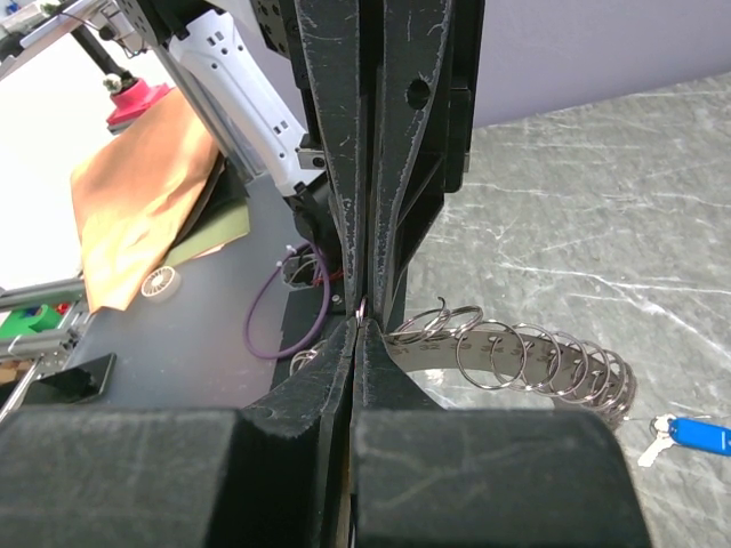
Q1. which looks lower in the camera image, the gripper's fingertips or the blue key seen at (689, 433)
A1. the blue key seen at (689, 433)

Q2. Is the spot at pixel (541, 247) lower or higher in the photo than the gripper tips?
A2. higher

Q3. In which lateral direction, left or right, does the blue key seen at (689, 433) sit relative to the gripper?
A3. right

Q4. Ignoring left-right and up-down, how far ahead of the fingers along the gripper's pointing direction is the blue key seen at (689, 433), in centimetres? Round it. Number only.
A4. 5

